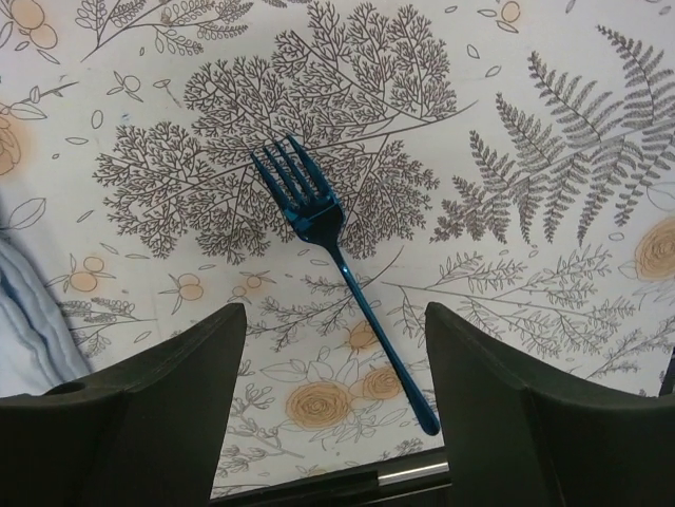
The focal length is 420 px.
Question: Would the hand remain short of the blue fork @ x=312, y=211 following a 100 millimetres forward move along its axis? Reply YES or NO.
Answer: NO.

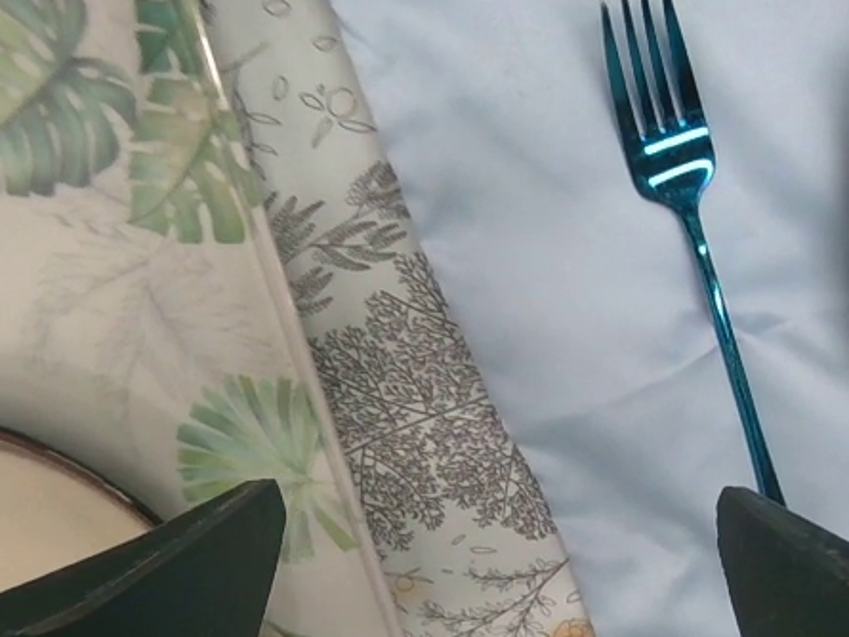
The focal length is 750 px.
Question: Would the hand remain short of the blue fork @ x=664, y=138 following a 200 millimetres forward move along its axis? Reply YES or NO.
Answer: NO.

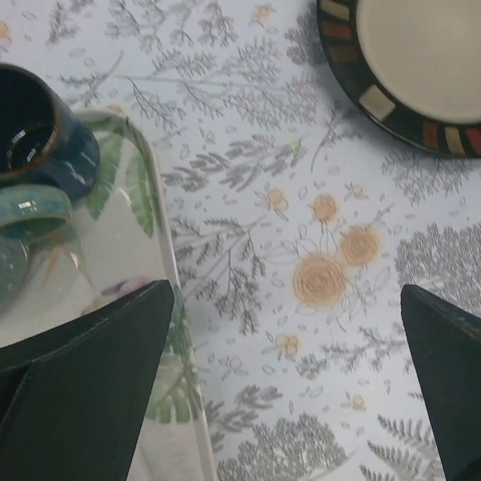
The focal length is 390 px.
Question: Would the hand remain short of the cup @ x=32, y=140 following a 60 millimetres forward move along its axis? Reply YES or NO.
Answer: YES.

